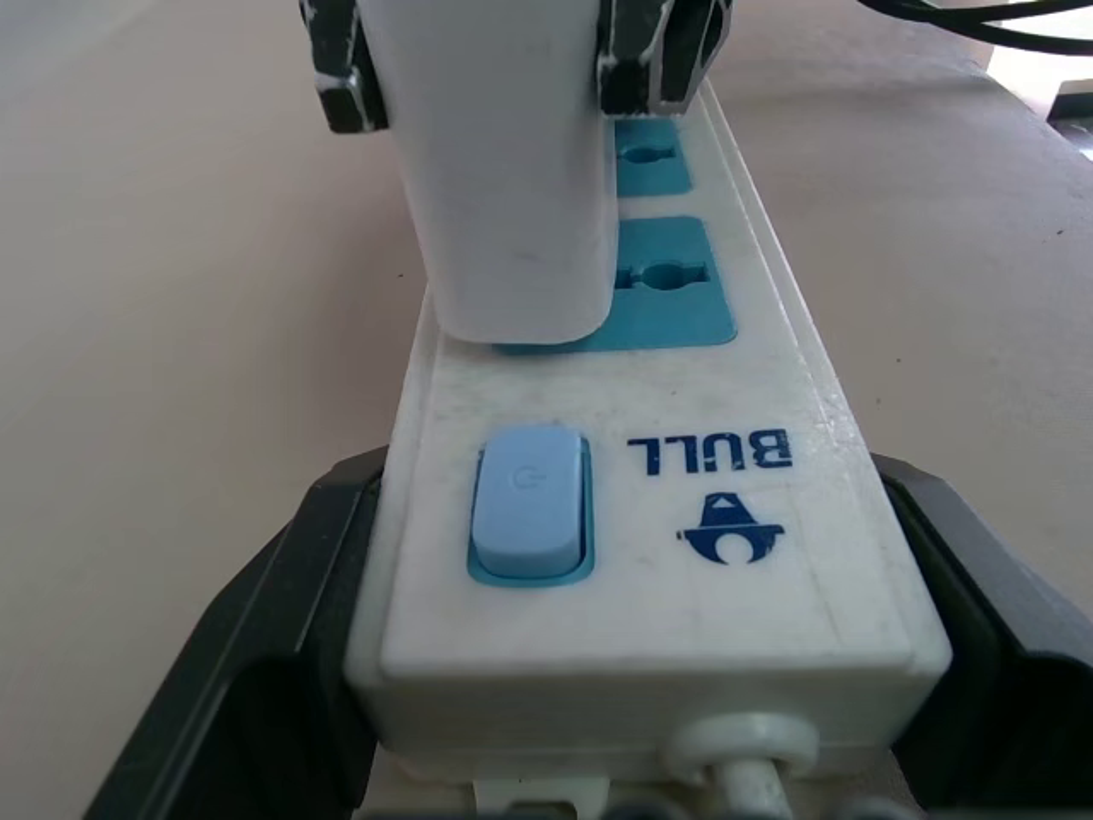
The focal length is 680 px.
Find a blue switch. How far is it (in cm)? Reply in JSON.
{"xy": [528, 504], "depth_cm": 6.6}
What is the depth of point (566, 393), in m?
0.083
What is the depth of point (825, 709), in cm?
6.2
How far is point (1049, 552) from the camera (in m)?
0.096
